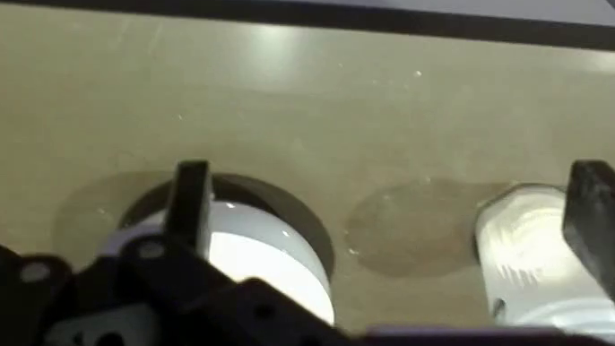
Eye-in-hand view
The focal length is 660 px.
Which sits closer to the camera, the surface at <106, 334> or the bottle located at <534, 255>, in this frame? The surface at <106, 334>.
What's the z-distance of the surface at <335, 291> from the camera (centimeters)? 54 cm.
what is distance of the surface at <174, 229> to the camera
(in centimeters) 13 cm.
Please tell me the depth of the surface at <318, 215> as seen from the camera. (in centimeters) 49 cm.
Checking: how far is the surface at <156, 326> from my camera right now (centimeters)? 11 cm.
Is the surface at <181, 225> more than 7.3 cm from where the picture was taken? Yes.
